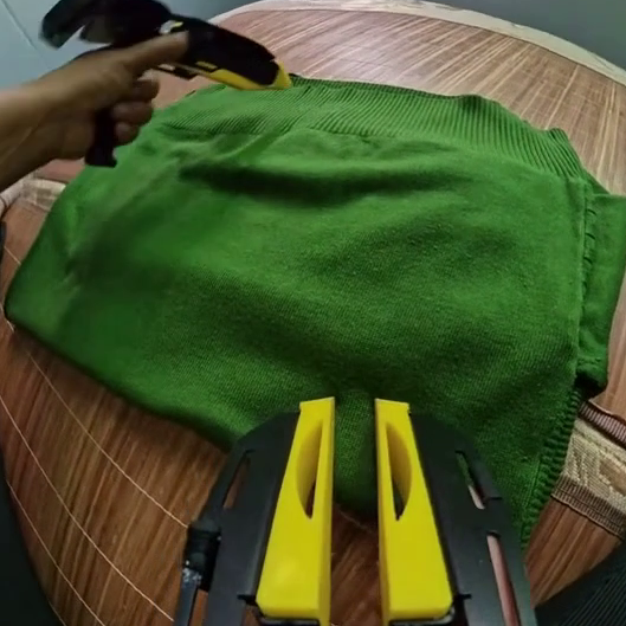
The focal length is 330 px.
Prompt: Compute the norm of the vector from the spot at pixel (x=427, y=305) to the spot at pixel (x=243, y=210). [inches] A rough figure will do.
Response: Straight line: 6in.

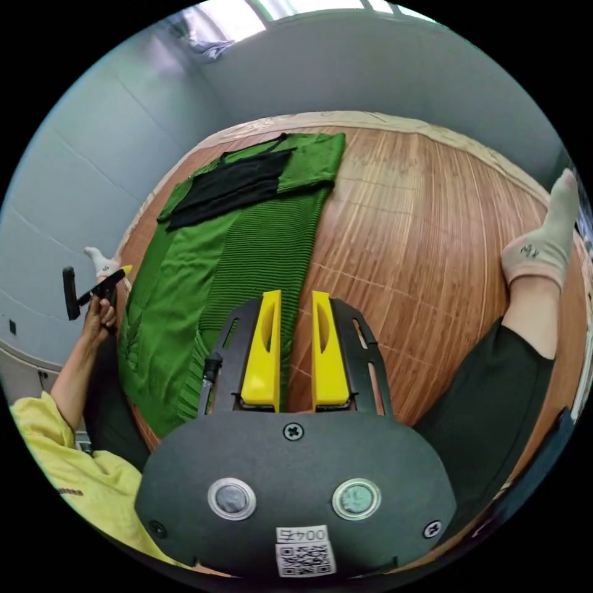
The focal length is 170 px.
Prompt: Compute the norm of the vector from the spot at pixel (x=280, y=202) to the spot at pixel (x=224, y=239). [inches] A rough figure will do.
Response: Straight line: 5in.

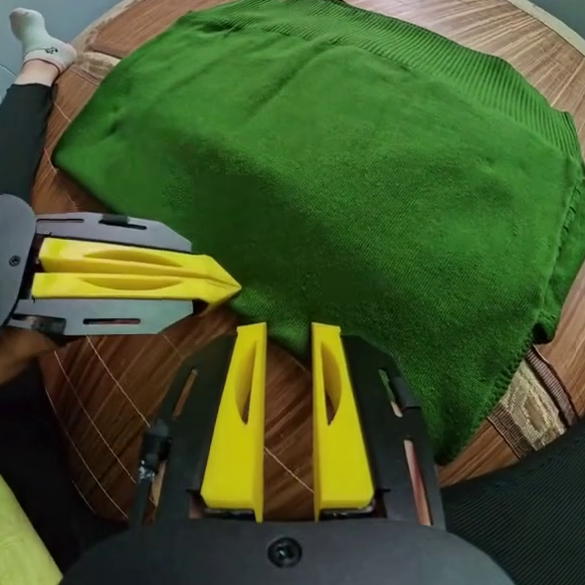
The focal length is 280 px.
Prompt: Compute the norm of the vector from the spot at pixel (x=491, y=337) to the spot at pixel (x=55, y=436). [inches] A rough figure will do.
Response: Straight line: 16in.

